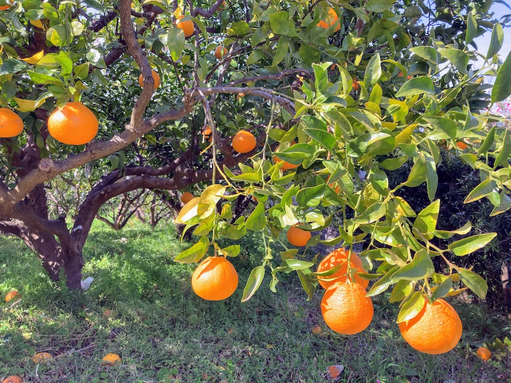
The range from the camera to the green leaf @ (470,243) is 58.9 cm.
The range from the camera to the large orange @ (433,328) is 62.2 cm.
Measured across, the large orange @ (433,328) comes to 8.2 cm.
